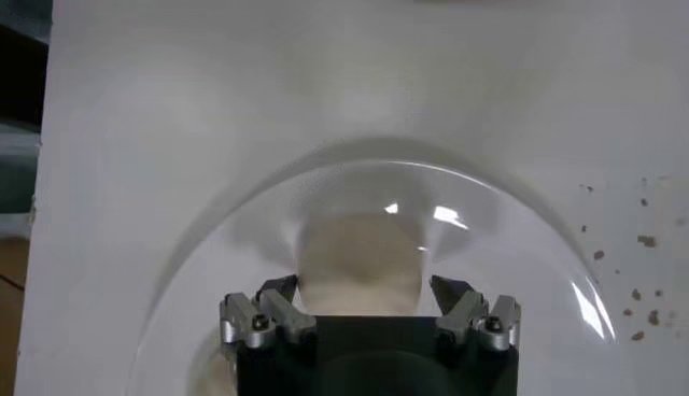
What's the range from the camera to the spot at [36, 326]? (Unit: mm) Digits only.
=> 234
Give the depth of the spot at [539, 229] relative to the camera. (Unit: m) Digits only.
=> 0.242
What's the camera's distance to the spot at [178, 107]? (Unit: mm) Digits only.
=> 256
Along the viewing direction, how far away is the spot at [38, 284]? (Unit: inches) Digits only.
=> 9.3
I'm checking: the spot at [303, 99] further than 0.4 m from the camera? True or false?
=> false
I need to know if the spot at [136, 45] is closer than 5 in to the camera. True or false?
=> false
